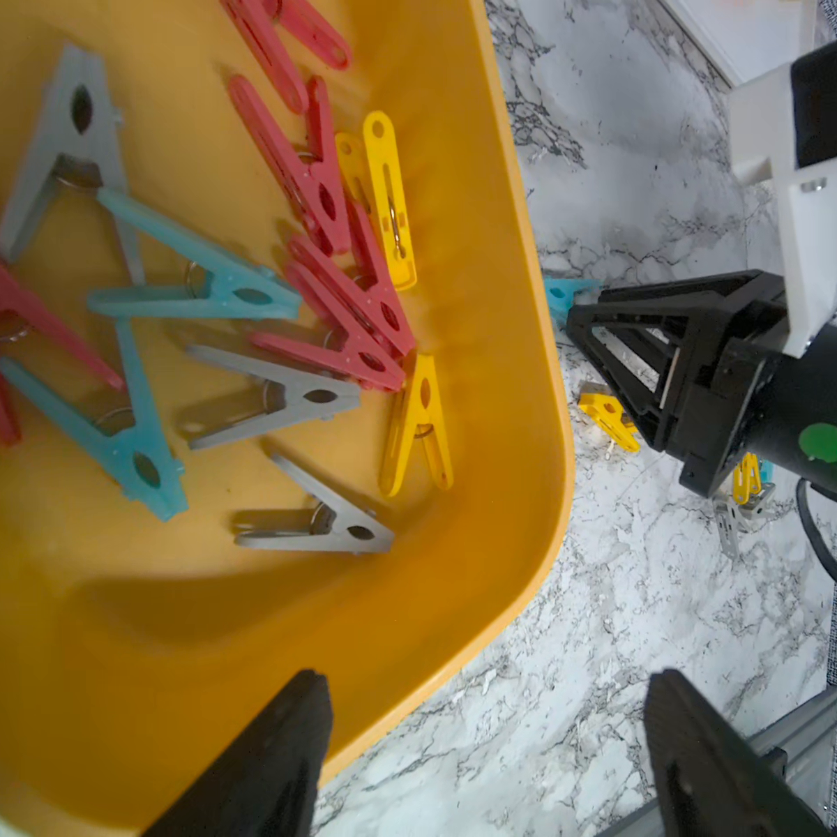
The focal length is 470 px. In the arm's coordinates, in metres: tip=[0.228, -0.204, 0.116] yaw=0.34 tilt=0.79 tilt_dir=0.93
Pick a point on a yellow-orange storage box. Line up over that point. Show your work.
Yellow-orange storage box: pixel (549, 435)
Where the gripper would land: (302, 561)
Error right in the picture ≈ 0.070 m
Error up in the picture ≈ 0.042 m
Picture right, in the arm's axes = (cos(yaw), sin(yaw)) = (cos(0.34), sin(0.34)) = (0.943, 0.333)
Picture up, in the arm's axes = (-sin(yaw), cos(yaw)) = (-0.333, 0.943)
Move = error right × picture right + error up × picture up = 0.070 × (0.943, 0.333) + 0.042 × (-0.333, 0.943) = (0.052, 0.063) m
Goal = tip + move = (0.228, -0.204) + (0.052, 0.063) = (0.280, -0.141) m
Distance to move = √(0.052² + 0.063²) = 0.082 m
Lined up already (within 0.02 m)? 0.082 ≥ 0.02, so no
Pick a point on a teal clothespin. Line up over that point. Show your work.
Teal clothespin: pixel (560, 293)
Where the gripper would land: (302, 561)
Error right in the picture ≈ 0.140 m
Error up in the picture ≈ 0.108 m
Picture right, in the arm's axes = (cos(yaw), sin(yaw)) = (cos(0.34), sin(0.34)) = (0.943, 0.333)
Picture up, in the arm's axes = (-sin(yaw), cos(yaw)) = (-0.333, 0.943)
Move = error right × picture right + error up × picture up = 0.140 × (0.943, 0.333) + 0.108 × (-0.333, 0.943) = (0.096, 0.148) m
Goal = tip + move = (0.228, -0.204) + (0.096, 0.148) = (0.324, -0.056) m
Distance to move = √(0.096² + 0.148²) = 0.176 m
Lined up already (within 0.02 m)? 0.176 ≥ 0.02, so no
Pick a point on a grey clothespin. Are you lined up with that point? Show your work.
Grey clothespin: pixel (734, 517)
Where the gripper would land: (302, 561)
Error right in the picture ≈ 0.345 m
Error up in the picture ≈ -0.038 m (measured in the arm's xy plane; from this camera angle, the point appears above the landing spot)
Picture right, in the arm's axes = (cos(yaw), sin(yaw)) = (cos(0.34), sin(0.34)) = (0.943, 0.333)
Picture up, in the arm's axes = (-sin(yaw), cos(yaw)) = (-0.333, 0.943)
Move = error right × picture right + error up × picture up = 0.345 × (0.943, 0.333) + (-0.038) × (-0.333, 0.943) = (0.338, 0.079) m
Goal = tip + move = (0.228, -0.204) + (0.338, 0.079) = (0.566, -0.125) m
Distance to move = √(0.338² + 0.079²) = 0.347 m
Lined up (within 0.02 m)? 0.347 ≥ 0.02, so no
